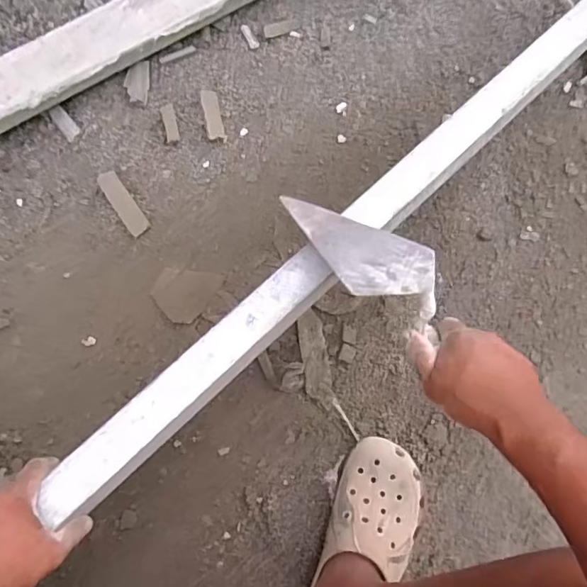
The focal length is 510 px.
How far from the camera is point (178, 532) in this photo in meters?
0.683

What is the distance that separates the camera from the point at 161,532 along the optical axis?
682 mm

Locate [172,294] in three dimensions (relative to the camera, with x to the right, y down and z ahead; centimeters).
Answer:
(-17.6, 0.2, 74.3)

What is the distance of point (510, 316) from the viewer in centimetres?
76.5

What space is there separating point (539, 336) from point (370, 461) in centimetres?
31.9

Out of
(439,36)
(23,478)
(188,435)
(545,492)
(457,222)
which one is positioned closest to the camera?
(545,492)

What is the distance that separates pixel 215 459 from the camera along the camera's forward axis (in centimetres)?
70.5

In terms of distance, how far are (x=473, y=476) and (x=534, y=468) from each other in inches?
14.55

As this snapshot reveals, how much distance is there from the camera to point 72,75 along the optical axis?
733 millimetres

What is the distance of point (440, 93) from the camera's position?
877 mm

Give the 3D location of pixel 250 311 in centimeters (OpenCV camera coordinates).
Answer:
(-4.3, 1.8, 51.4)

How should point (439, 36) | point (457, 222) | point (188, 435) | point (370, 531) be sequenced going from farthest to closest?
point (439, 36) → point (457, 222) → point (188, 435) → point (370, 531)

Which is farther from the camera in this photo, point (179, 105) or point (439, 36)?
point (439, 36)

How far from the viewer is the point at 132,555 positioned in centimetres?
67.6

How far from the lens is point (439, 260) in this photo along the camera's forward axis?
0.791m

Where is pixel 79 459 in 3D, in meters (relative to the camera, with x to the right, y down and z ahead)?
(-0.196, 0.151, 0.465)

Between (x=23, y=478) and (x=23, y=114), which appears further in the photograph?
(x=23, y=114)

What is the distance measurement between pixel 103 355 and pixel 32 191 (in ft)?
0.934

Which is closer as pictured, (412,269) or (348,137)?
(412,269)

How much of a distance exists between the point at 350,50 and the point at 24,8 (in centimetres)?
52.8

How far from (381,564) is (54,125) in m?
0.785

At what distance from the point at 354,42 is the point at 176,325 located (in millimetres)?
570

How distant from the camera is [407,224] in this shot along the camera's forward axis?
31.72 inches
